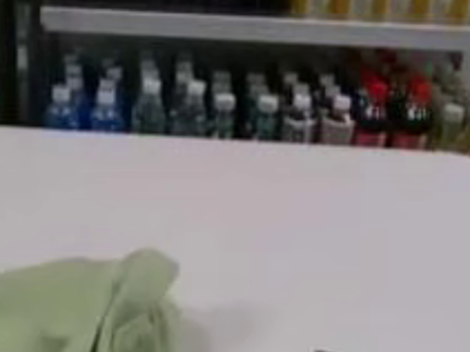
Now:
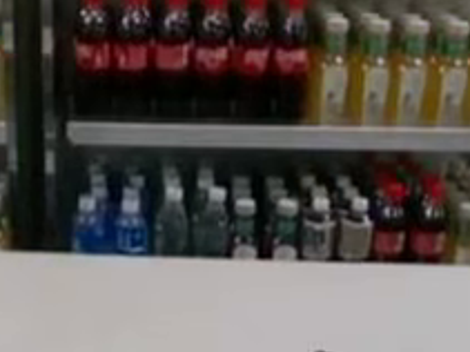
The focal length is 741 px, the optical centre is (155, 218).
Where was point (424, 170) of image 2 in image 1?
[409, 71]
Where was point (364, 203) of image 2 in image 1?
[346, 102]
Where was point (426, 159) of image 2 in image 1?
[412, 59]
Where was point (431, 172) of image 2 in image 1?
[416, 73]
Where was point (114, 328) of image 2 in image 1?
[76, 205]
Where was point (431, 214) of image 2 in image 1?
[413, 116]
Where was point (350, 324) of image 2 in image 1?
[324, 207]
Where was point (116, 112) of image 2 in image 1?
out of view
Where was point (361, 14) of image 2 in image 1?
out of view
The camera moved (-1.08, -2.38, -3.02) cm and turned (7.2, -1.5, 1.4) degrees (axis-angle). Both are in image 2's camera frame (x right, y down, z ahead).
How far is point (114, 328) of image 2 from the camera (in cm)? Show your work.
Same point in image 1: (76, 205)
Lens distortion: small
Without the rotation = (76, 205) rotated by (-7.2, 1.5, -1.4) degrees = (96, 300)
Parallax in y = 300 - 328 = -28 px
Pixels from centre = 300 - 218 = 82 px
Depth = (focal length * move down - pixels from centre * move ahead) / parallax = (741 * (-2.38) - 82 * (-3.02)) / (-28) = (-1763.58 - (-247.64)) / (-28) = -1515.94 / (-28) = 54.1 cm
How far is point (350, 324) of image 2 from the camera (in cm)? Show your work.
Same point in image 1: (324, 207)
Lens distortion: small
Without the rotation = (324, 207) rotated by (-7.2, 1.5, -1.4) degrees = (346, 296)
Parallax in y = 296 - 324 = -28 px
Pixels from centre = 296 - 218 = 78 px
Depth = (focal length * move down - pixels from centre * move ahead) / parallax = (741 * (-2.38) - 78 * (-3.02)) / (-28) = (-1763.58 - (-235.56)) / (-28) = -1528.02 / (-28) = 54.6 cm
